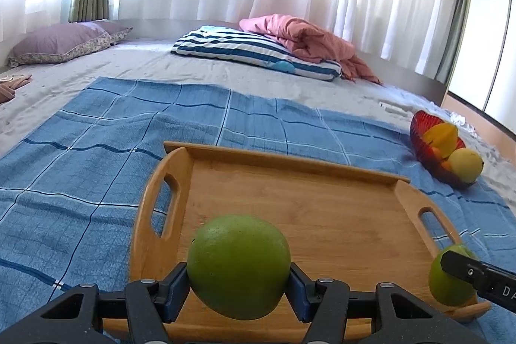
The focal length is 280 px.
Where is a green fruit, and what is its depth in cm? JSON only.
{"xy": [238, 257], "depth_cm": 12.6}
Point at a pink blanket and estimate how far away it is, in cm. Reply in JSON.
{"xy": [309, 41], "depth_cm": 98.1}
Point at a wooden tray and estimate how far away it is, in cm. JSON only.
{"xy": [350, 225], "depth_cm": 30.5}
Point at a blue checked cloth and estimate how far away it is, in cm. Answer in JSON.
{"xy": [46, 221], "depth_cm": 23.7}
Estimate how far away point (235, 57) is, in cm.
100.2
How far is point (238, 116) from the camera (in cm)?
49.6
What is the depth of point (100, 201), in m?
0.276
